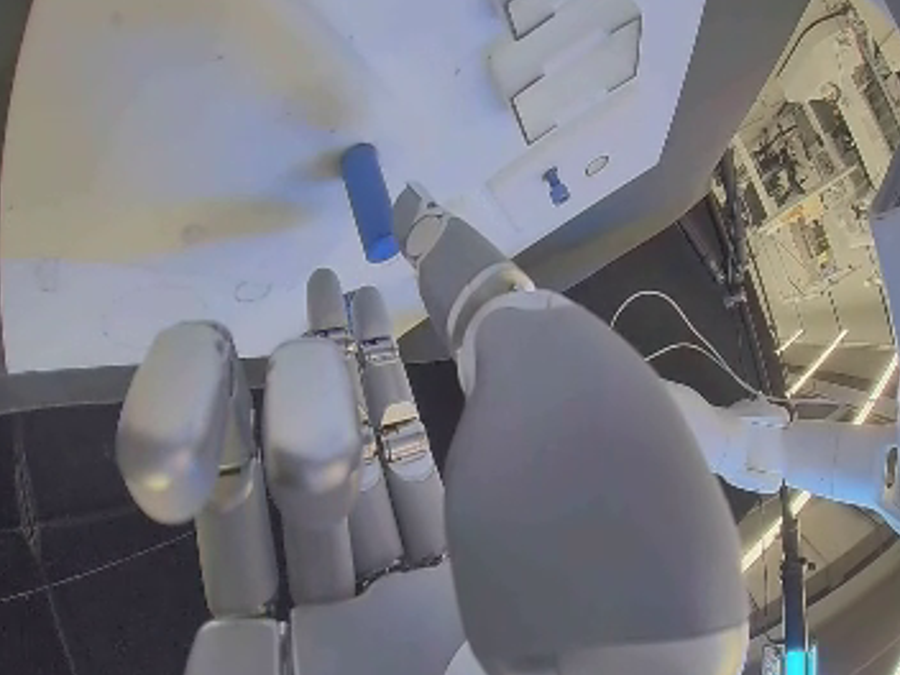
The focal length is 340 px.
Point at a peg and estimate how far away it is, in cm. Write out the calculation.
Location: (366, 200)
Edge pixels: (354, 147), (387, 260)
Size in pixels = √((387 - 354)² + (260 - 147)²) = 118 px
Real size ≈ 4.4 cm
Distance from the camera = focal length × real size / size in pixels = 340 × 4.4 / 118 = 12.7 cm
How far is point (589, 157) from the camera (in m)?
0.24
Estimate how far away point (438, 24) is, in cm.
10.6
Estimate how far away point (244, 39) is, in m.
0.08
